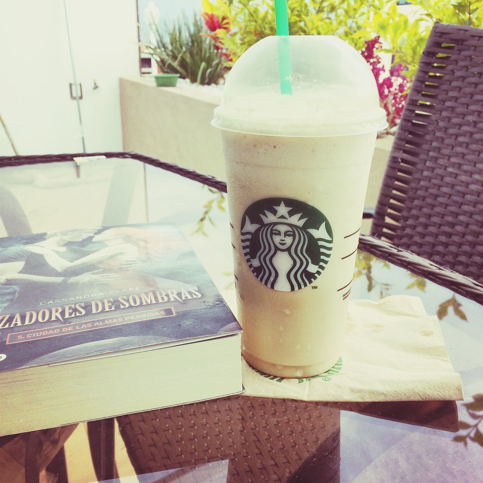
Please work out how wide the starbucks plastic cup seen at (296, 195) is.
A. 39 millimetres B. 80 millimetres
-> B.
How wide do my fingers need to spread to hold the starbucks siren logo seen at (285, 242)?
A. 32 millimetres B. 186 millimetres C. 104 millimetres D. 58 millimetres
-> D.
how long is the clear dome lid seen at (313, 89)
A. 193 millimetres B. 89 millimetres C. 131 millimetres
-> B.
